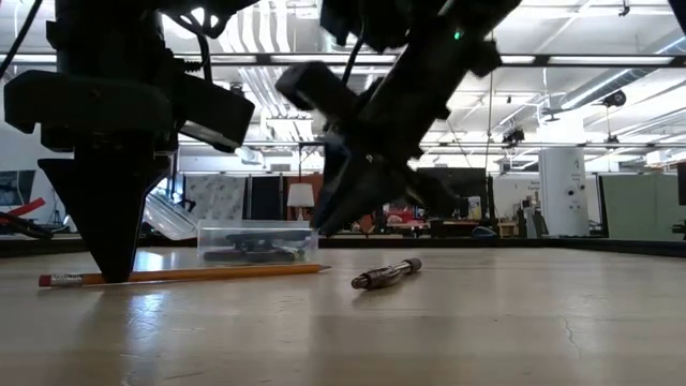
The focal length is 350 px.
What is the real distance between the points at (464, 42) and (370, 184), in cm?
13.7
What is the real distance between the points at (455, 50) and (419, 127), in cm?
6.7
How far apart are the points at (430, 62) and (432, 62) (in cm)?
0.2
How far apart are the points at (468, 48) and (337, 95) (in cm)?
12.7
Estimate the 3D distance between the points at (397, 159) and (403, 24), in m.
0.110
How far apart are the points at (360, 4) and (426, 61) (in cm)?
6.9
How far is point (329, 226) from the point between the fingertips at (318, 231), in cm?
1.0
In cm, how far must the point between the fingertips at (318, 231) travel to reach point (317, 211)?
1.7
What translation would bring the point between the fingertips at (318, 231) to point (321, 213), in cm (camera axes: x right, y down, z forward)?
0.3, -1.5, -1.2
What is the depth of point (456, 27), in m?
0.280
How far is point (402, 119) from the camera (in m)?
0.271
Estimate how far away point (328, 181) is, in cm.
28.5
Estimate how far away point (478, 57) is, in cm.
30.3
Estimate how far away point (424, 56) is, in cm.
27.7
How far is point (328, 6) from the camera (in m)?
0.289
